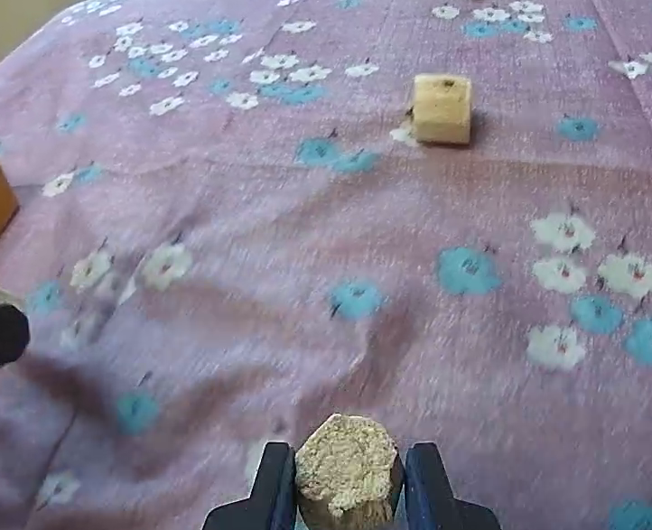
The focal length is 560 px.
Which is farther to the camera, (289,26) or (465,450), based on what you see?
(289,26)

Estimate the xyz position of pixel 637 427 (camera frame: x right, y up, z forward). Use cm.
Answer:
(10.0, -5.1, 15.3)

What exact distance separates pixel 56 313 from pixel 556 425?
21.6 cm

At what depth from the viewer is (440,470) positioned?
0.100 m

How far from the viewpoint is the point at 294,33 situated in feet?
1.335

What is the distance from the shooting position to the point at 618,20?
354 millimetres

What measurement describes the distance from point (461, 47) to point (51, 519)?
35.2 centimetres

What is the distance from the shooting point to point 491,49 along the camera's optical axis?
338 mm

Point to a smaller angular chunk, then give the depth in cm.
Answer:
[349, 477], 10.7 cm

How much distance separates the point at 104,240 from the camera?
10.53 inches

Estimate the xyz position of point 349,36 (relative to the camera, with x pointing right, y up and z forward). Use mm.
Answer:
(17, 169, 385)

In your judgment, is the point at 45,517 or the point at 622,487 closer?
the point at 622,487

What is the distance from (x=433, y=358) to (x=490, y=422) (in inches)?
1.22

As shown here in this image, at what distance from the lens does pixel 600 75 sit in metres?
0.300

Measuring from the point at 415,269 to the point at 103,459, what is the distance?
139 mm

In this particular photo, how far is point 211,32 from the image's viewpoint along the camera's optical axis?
1.474 feet

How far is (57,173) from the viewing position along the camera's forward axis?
33.5cm

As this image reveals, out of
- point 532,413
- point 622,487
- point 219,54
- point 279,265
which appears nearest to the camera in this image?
point 622,487
